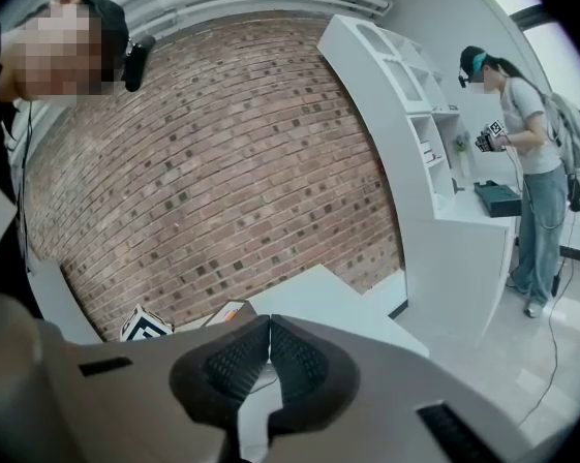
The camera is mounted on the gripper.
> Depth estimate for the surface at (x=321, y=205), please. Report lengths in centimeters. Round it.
79 cm
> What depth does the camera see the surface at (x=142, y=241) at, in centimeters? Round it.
58 cm
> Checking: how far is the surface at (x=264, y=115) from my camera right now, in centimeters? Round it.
67 cm
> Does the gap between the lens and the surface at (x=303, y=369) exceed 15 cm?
No
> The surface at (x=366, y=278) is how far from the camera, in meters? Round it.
0.93 m
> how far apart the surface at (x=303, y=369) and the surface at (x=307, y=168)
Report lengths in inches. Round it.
31 in
